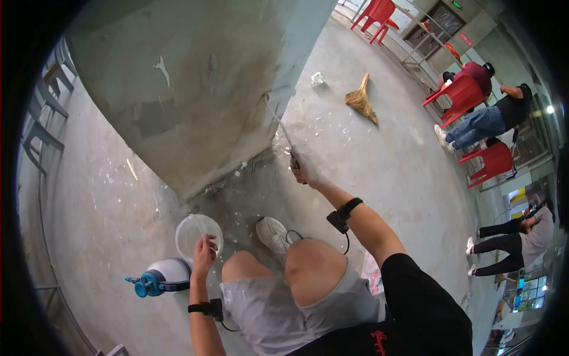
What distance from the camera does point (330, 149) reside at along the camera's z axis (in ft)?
3.303

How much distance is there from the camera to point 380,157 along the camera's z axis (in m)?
1.128

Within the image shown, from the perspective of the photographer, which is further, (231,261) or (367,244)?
(231,261)

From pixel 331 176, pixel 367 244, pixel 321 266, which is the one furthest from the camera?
pixel 331 176

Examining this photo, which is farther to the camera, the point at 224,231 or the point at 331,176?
the point at 331,176

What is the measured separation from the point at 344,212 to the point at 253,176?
50.0cm

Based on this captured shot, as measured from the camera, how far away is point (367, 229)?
1.273 feet

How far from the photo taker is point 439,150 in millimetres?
1546

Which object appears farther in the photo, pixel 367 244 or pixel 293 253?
pixel 367 244

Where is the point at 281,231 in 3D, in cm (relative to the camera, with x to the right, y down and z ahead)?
(-5.4, 17.3, 71.3)

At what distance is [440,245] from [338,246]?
1119 millimetres

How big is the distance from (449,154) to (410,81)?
4.045 ft

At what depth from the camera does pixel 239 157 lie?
740mm

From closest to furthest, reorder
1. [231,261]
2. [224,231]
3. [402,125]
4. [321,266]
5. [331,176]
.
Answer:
1. [321,266]
2. [231,261]
3. [224,231]
4. [331,176]
5. [402,125]

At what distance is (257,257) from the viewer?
0.688 meters

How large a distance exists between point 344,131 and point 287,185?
0.538 m

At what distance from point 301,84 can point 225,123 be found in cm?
86.1

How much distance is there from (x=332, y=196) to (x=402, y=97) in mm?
1918

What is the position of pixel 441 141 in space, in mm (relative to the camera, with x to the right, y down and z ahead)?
(1720, -549, 1557)

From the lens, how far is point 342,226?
0.483 meters

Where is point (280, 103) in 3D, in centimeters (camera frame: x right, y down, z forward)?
(-4.6, -28.5, 56.2)

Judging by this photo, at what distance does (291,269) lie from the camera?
0.273m

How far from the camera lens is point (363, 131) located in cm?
114.5
